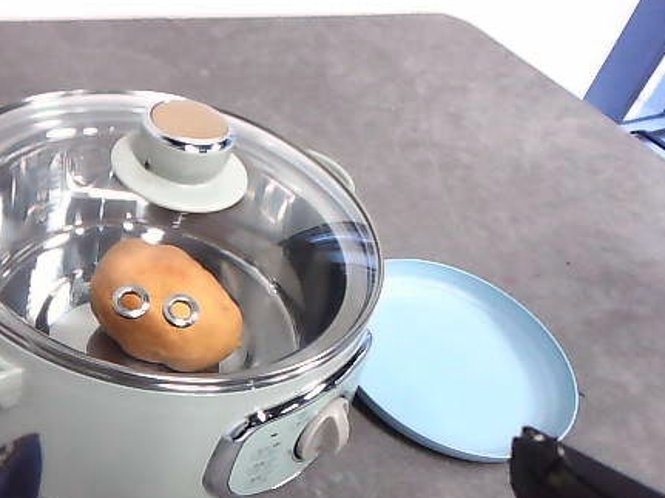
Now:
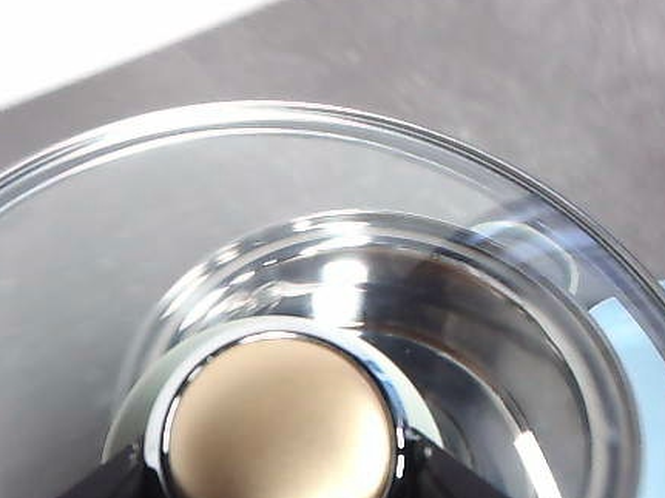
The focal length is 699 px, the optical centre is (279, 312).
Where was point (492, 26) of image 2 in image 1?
[321, 84]
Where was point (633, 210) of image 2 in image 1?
[407, 222]
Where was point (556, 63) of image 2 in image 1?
[366, 119]
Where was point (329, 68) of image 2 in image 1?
[181, 74]
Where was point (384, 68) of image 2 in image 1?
[229, 86]
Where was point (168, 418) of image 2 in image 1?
moved
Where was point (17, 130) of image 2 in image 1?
out of view
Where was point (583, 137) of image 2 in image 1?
[378, 169]
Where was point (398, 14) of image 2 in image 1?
[248, 56]
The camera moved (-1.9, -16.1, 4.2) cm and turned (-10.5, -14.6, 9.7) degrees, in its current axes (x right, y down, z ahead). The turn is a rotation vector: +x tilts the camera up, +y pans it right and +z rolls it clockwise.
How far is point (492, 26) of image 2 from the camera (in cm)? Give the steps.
Match in image 1: (321, 84)
Lens distortion: small
With the camera's turn undone = (321, 84) rotated by (10.5, 14.6, -9.7) degrees = (461, -104)
Disparity in y = -104 - 26 = -130 px
Pixels from centre = -104 - 312 = -416 px
Depth = (focal length * move down - pixels from centre * move ahead) / disparity = (699 * (-16.1) - (-416) * 4.2) / (-130) = (-11253.9 - (-1747.2)) / (-130) = -9506.7 / (-130) = 73.1 cm
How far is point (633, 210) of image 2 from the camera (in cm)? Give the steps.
Match in image 1: (407, 222)
Lens distortion: small
With the camera's turn undone = (407, 222) rotated by (10.5, 14.6, -9.7) degrees = (584, 33)
Disparity in y = 33 - 210 = -177 px
Pixels from centre = 33 - 312 = -279 px
Depth = (focal length * move down - pixels from centre * move ahead) / disparity = (699 * (-16.1) - (-279) * 4.2) / (-177) = (-11253.9 - (-1171.8)) / (-177) = -10082.1 / (-177) = 57.0 cm
